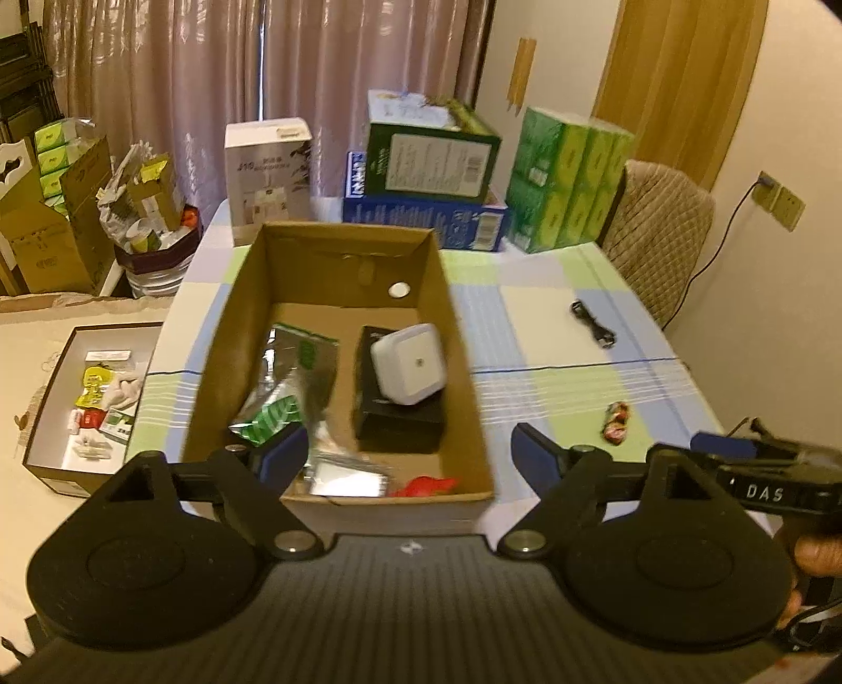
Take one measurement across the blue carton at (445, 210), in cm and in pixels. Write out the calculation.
True size ~ 28.8 cm
Edge pixels: (345, 184), (508, 227)
Size in the image = sqrt((508 - 345)**2 + (227 - 184)**2) = 169 px
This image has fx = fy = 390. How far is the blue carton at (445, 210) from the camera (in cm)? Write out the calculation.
Distance = focal length * true size / size in the image = 390 * 28.8 / 169 = 66.5 cm
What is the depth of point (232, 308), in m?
0.34
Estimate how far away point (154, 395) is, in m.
0.39
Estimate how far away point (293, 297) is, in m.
0.52
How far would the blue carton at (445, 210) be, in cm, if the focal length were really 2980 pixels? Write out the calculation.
Distance = focal length * true size / size in the image = 2980 * 28.8 / 169 = 507.8 cm
